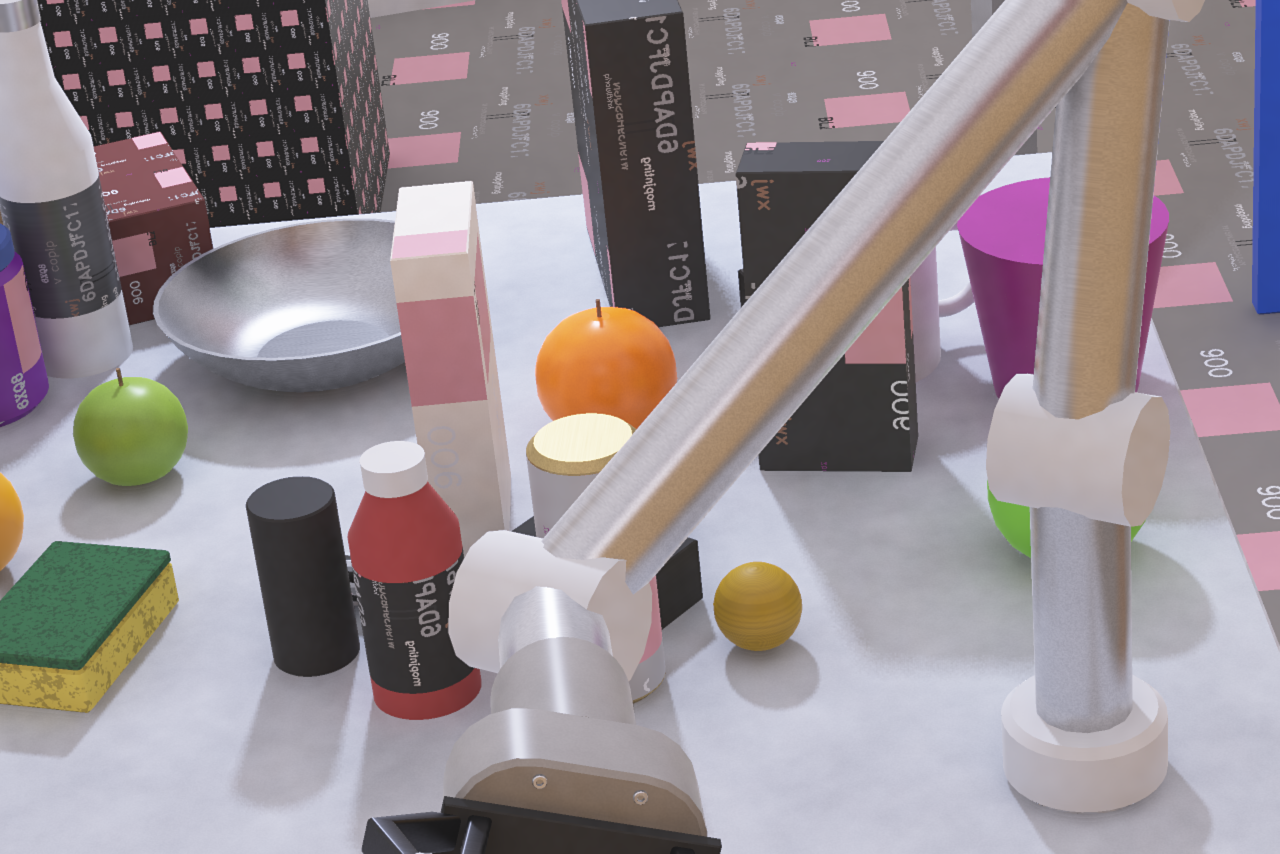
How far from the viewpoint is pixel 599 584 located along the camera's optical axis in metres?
1.07

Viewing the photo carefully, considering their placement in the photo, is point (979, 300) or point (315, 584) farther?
point (979, 300)

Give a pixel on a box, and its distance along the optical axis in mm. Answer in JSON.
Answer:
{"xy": [451, 354], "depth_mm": 1403}

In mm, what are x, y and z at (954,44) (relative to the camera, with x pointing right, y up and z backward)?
(498, 606, -4484)

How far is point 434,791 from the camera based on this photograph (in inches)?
50.67

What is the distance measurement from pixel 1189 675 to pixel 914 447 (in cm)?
25.1

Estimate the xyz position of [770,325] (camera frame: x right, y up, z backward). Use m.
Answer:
(0.050, 0.039, -1.092)

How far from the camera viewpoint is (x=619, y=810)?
936 mm

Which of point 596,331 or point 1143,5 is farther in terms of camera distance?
point 596,331

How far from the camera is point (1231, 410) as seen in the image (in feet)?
11.05

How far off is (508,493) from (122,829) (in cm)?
31.2

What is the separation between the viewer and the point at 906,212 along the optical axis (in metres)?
1.09

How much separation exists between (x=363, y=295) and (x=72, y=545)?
336 millimetres

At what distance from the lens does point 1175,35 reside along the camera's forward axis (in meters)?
4.43

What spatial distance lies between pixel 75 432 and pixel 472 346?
0.27 m

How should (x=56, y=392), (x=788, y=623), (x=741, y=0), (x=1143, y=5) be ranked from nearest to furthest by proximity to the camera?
(x=1143, y=5) → (x=788, y=623) → (x=56, y=392) → (x=741, y=0)

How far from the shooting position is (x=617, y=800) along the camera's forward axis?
3.066 feet

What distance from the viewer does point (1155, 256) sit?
149.8 centimetres
